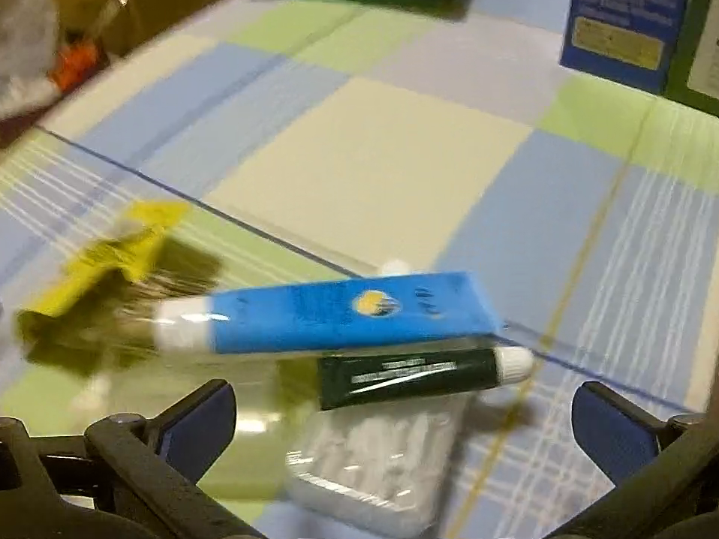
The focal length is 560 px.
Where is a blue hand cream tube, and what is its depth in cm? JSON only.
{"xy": [420, 308], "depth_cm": 22.9}
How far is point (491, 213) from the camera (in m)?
0.318
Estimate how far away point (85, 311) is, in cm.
23.1
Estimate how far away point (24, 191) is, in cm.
32.8
